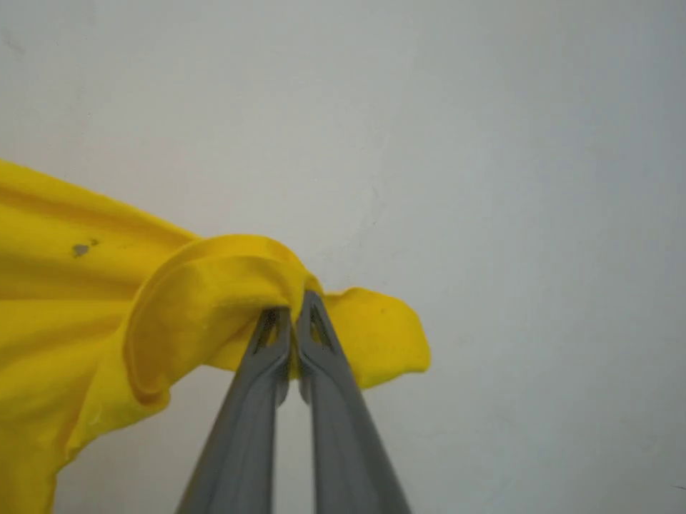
The estimated depth of the surface at (649,318) from the camera is 29.7 centimetres.
Measured from the camera, the surface at (464,455) is 31.6 centimetres away.
The range from the camera to the surface at (296,102) is 26.6 centimetres.
The estimated depth of the surface at (637,352) from the camera is 30.0 centimetres.
The range from the camera to the surface at (172,210) is 27.3 centimetres.
